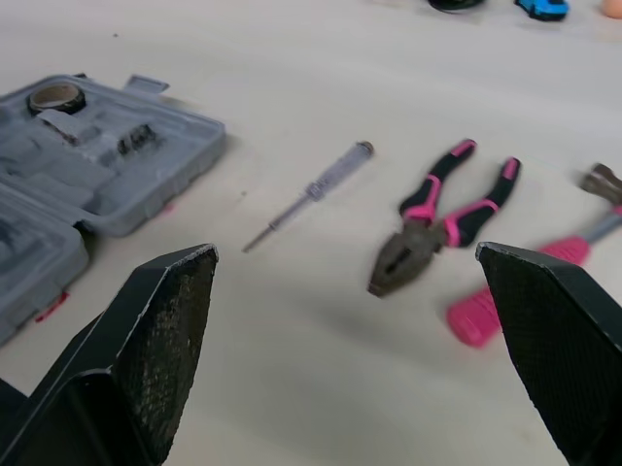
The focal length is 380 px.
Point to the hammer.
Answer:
[483, 316]

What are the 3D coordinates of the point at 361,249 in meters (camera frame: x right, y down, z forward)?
(0.030, 0.009, 0.222)

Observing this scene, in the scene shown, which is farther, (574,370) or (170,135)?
(170,135)

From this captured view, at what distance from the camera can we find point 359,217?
238mm

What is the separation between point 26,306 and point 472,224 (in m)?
0.24

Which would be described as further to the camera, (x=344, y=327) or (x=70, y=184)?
(x=70, y=184)

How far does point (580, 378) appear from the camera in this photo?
0.211 ft

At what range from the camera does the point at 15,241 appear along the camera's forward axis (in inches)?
8.45

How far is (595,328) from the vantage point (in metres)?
0.06

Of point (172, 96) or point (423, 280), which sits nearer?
point (423, 280)

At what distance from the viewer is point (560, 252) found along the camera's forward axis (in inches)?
8.12

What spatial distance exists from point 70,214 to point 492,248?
0.23 metres

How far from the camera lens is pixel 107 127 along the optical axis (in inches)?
11.83

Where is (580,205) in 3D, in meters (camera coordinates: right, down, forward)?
(0.174, -0.018, 0.238)

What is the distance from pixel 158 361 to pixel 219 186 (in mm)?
205

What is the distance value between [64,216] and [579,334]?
0.826ft

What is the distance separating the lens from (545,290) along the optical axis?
2.87 inches

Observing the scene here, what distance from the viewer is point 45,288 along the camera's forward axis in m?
0.19
